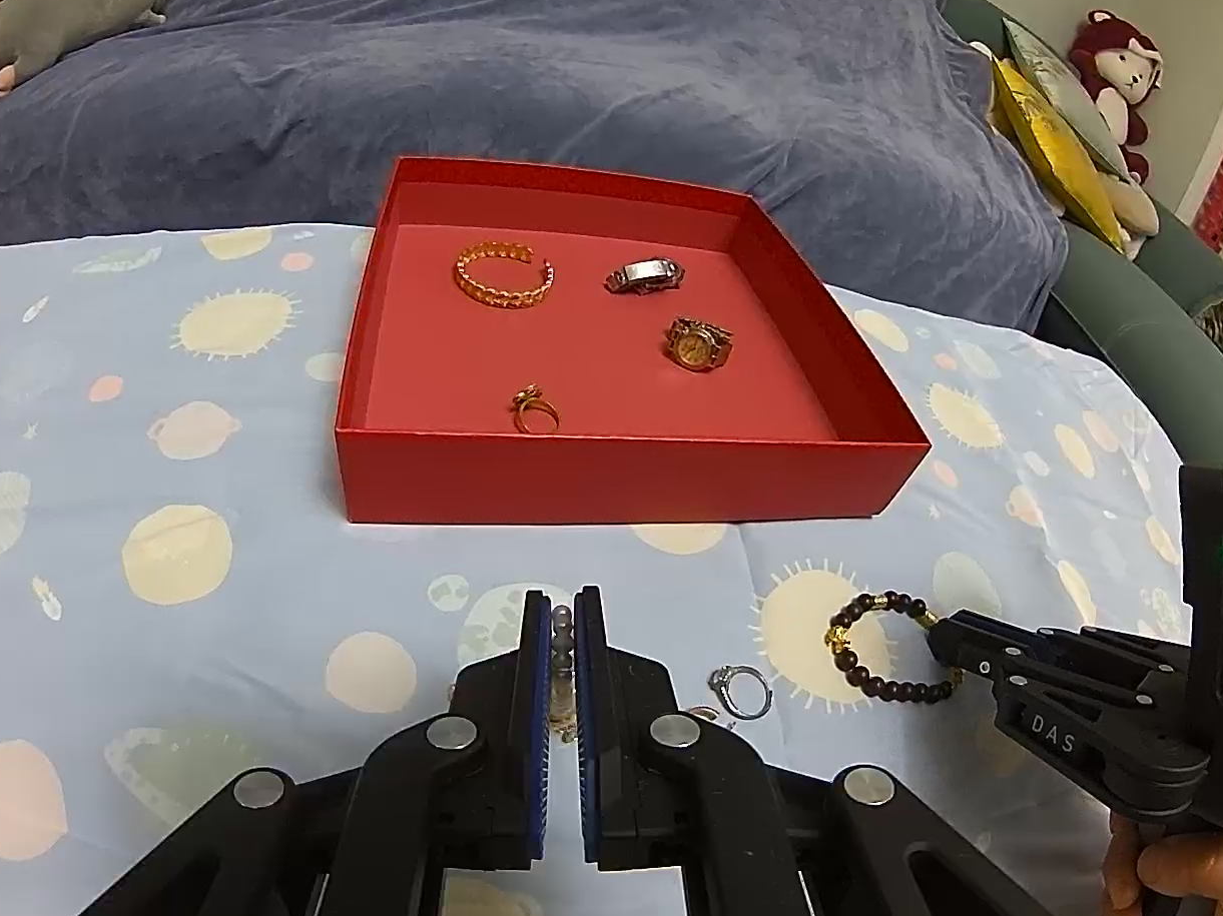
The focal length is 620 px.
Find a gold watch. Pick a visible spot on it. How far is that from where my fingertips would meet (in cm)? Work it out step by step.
Where the fingertips would meet: at (564, 619), depth ≈ 13.1 cm
Gold watch: at (698, 346), depth ≈ 31.3 cm
Ahead = object depth − fingertip depth = 31.3 − 13.1 = 18.2 cm
Right of the fingertips ≈ 6.9 cm
Down from the fingertips ≈ -9.2 cm
Total distance = √(ahead² + right² + down²) = √(18.2² + 6.9² + (-9.2)²) = 21.5 cm
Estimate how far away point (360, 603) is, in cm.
19.9
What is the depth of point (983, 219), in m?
0.851
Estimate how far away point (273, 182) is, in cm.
67.7
